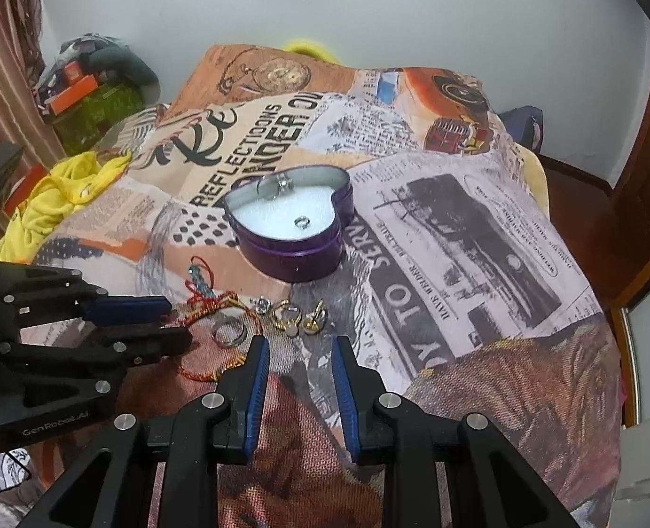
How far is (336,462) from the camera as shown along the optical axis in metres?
0.11

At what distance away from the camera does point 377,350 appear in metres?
0.15

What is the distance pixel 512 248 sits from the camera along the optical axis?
0.20 meters

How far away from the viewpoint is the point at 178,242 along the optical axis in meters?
0.23

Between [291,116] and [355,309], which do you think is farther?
[291,116]

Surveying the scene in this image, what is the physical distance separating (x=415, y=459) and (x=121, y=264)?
0.22m

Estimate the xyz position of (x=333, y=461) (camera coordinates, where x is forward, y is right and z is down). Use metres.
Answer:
(0.112, 0.006, 0.091)

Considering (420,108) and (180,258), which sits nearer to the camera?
(180,258)

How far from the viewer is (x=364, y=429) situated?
7.1cm

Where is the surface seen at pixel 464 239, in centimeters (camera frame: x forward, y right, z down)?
(20.7, 10.8, -2.0)

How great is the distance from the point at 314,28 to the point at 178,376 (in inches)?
58.73

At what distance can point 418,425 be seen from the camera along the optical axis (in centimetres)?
6.8

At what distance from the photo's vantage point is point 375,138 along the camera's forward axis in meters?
0.34

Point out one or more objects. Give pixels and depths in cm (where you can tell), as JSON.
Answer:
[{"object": "purple heart-shaped tin", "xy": [293, 253], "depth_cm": 17.4}, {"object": "small silver ring", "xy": [301, 221]}, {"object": "silver band", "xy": [230, 333]}]

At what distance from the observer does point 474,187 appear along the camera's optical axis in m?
0.26

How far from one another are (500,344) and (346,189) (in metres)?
0.15

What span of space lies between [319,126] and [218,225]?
0.19 m

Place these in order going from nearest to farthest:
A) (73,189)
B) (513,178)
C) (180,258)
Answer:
(180,258) → (513,178) → (73,189)
